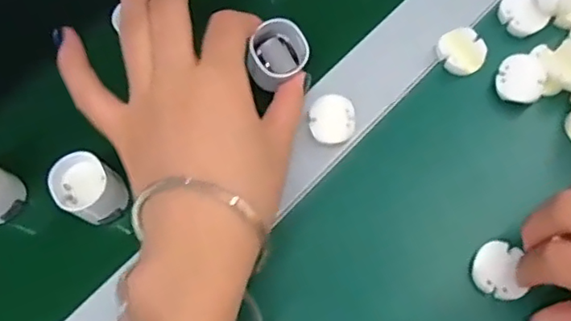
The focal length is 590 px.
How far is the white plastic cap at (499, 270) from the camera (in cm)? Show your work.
Edges: (500, 240), (500, 300)
Physical size ≈ 3.0 cm
Size in the image = 300 − 240 = 60 px
Distance = focal length × physical size / size in the image = 590 × 3.0 / 60 = 29.5 cm
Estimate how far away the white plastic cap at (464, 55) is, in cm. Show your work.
Edges: (435, 49), (487, 49)
Physical size ≈ 3.0 cm
Size in the image = 487 − 435 = 52 px
Distance = focal length × physical size / size in the image = 590 × 3.0 / 52 = 34.0 cm
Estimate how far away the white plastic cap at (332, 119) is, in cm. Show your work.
Edges: (331, 93), (331, 145)
Physical size ≈ 2.9 cm
Size in the image = 145 − 93 = 52 px
Distance = focal length × physical size / size in the image = 590 × 2.9 / 52 = 32.9 cm
